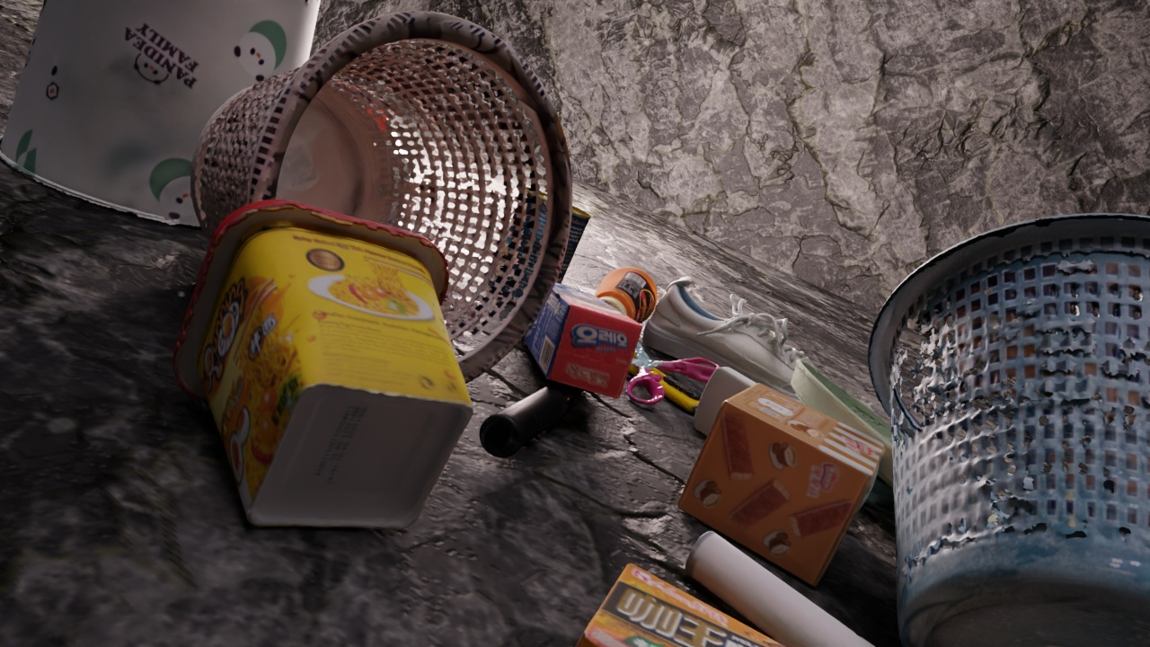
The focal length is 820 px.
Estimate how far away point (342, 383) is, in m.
0.318
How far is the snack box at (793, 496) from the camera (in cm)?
52.4
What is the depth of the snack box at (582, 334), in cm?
65.1
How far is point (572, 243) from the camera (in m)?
0.816
